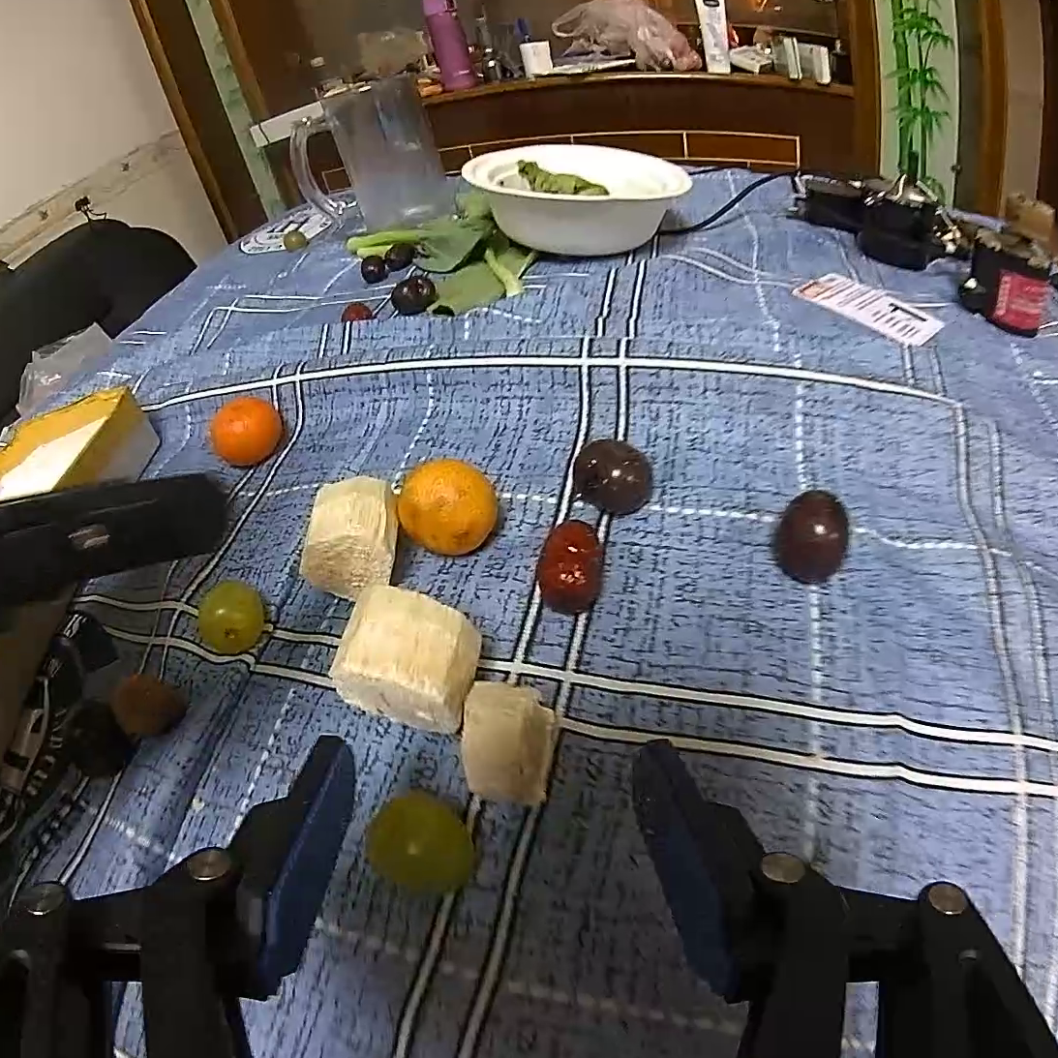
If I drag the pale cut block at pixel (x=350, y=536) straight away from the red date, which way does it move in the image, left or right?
Left
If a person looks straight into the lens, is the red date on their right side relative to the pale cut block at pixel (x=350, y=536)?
No
